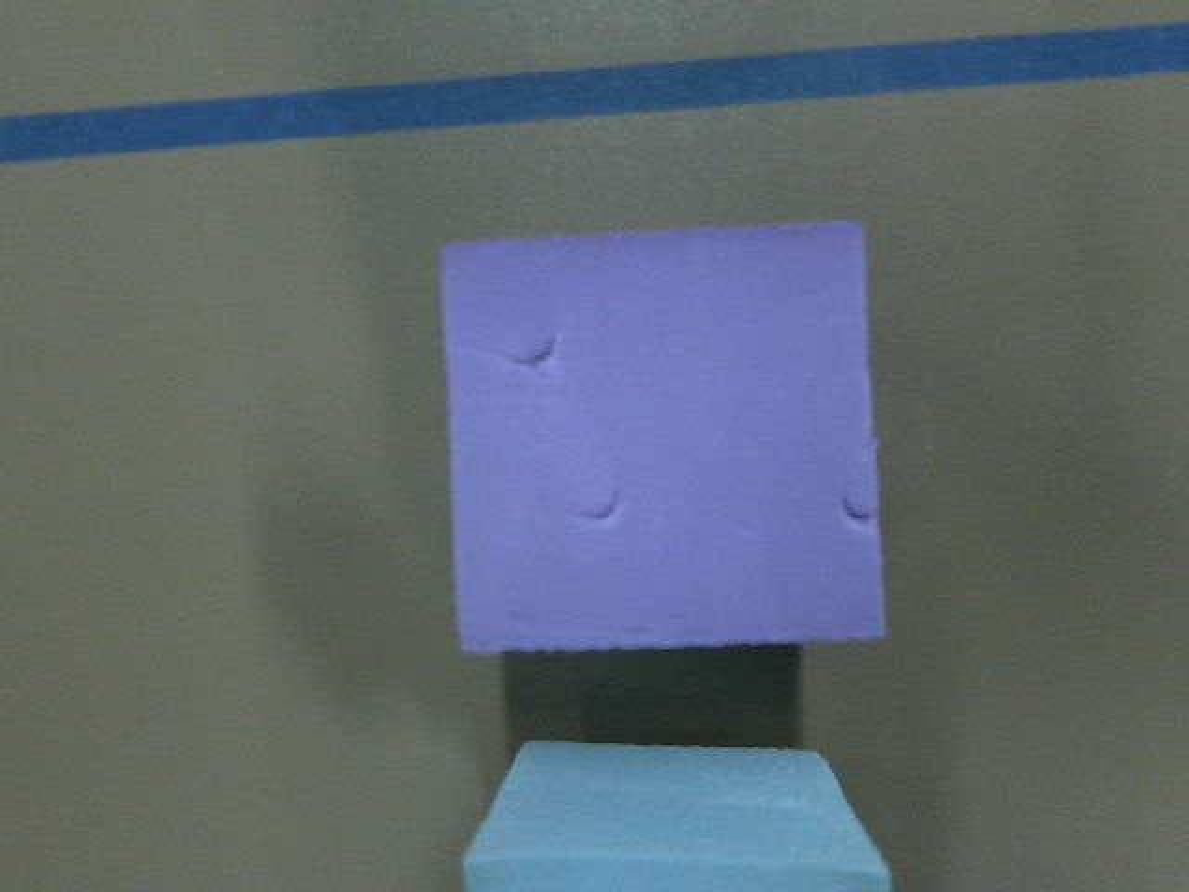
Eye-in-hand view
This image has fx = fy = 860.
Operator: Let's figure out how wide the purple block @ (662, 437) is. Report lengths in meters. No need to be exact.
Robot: I'd put it at 0.06 m.
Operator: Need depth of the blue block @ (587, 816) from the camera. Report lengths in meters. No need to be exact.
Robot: Roughly 0.14 m from the viewpoint.
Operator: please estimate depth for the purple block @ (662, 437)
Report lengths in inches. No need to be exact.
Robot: The camera is 5 in from the purple block @ (662, 437).
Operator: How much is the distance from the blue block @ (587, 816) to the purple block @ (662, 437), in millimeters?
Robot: ~62 mm
